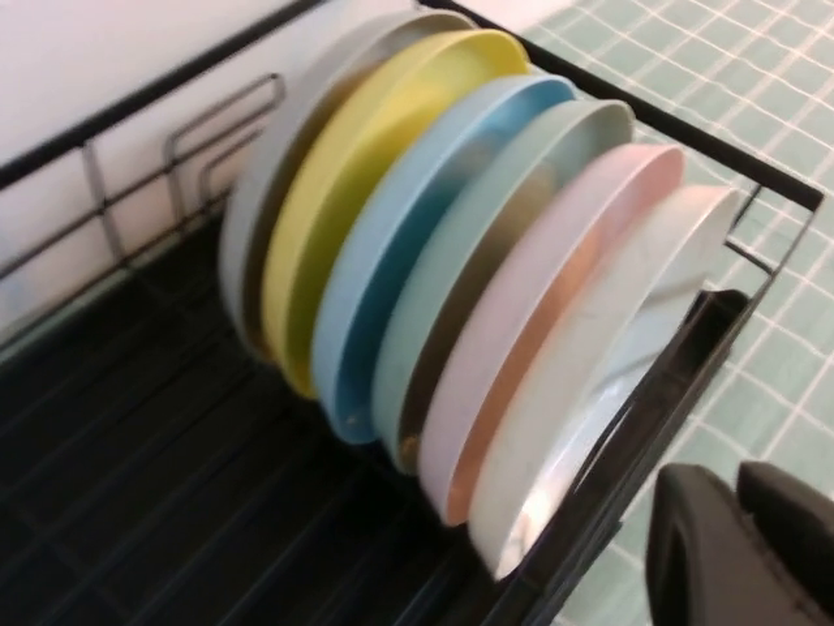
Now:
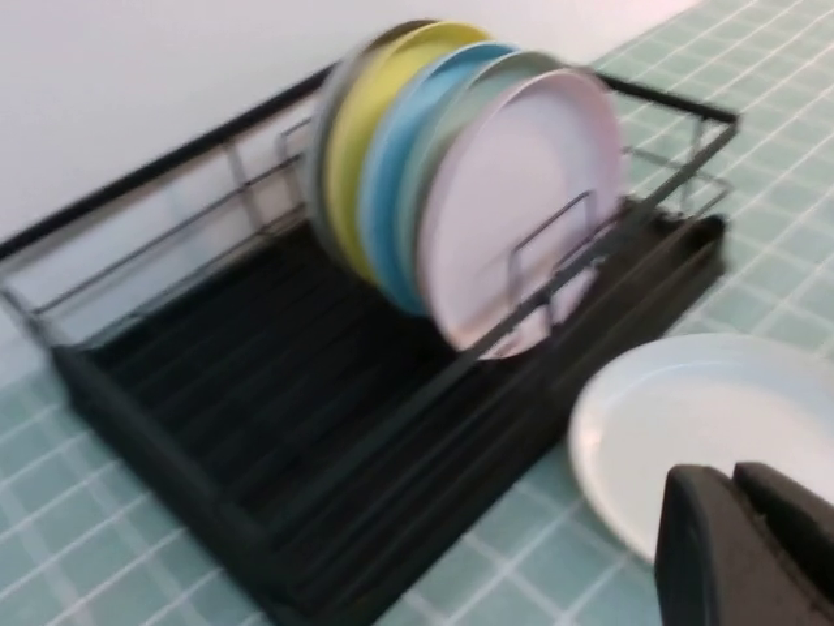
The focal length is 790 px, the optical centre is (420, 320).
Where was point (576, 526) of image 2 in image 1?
out of view
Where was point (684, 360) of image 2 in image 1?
hidden
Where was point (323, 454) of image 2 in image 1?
out of view
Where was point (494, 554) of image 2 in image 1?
out of view
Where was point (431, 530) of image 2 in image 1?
out of view
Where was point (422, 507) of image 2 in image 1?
out of view
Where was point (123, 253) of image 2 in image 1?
out of view
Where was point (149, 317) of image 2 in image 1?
out of view
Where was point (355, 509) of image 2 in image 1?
out of view
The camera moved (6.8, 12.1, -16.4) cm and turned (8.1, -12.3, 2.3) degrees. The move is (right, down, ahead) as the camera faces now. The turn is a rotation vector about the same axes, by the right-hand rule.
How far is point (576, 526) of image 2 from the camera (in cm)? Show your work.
Same point in image 1: out of view, so can't triangulate
Estimated depth ≈ 45.3 cm
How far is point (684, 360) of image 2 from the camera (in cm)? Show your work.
Same point in image 1: hidden, so can't triangulate
Estimated depth ≈ 53.1 cm
